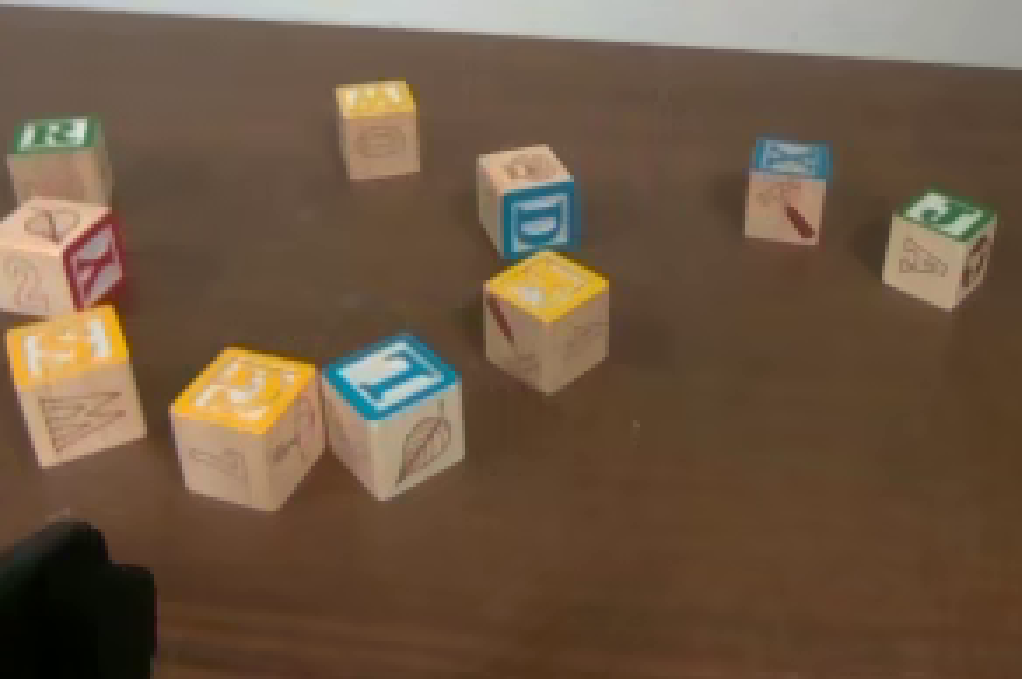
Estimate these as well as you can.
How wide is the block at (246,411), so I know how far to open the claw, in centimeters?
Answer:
4.5
